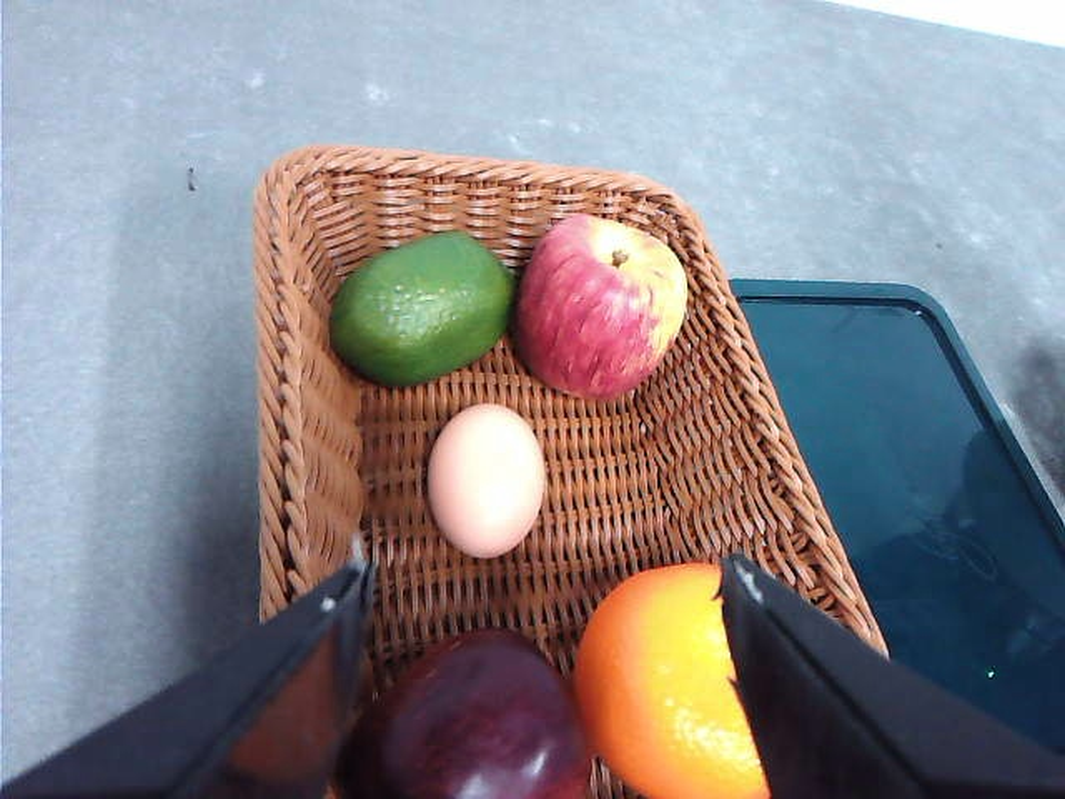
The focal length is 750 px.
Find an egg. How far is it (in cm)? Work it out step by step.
Position in the image: (486, 480)
Opposite edges: (487, 403), (487, 558)
Size in pixels = 558 - 403 = 155 px
Actual size: about 5.8 cm
Distance from the camera = focal length * actual size / size in pixels = 750 * 5.8 / 155 = 28.1 cm
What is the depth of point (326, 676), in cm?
10.3
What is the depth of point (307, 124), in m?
0.414
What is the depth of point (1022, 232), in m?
0.563
